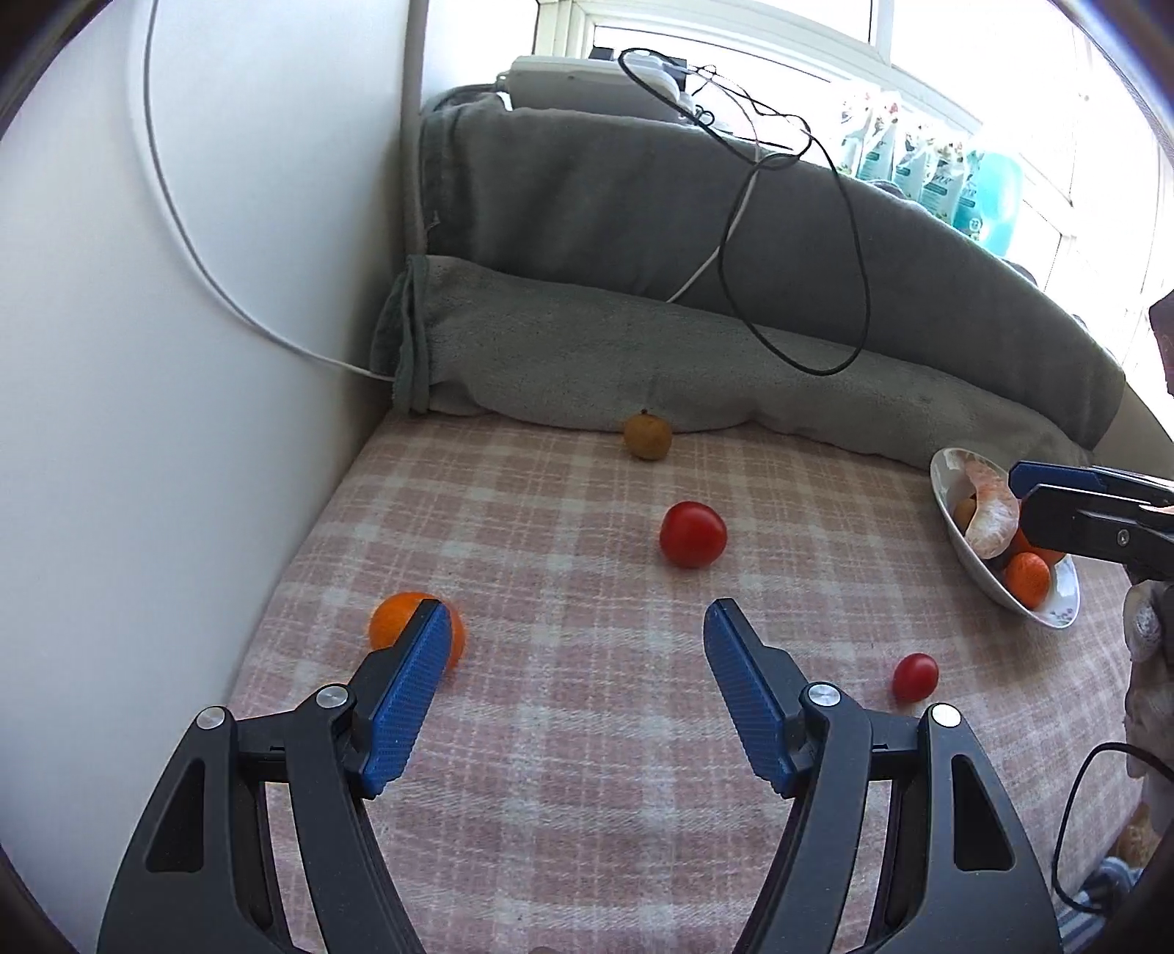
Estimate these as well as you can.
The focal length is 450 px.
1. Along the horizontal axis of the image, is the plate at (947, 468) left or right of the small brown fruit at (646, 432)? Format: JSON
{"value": "right"}
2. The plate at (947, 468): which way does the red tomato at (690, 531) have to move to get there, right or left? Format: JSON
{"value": "right"}
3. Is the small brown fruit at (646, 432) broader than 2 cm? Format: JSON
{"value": true}
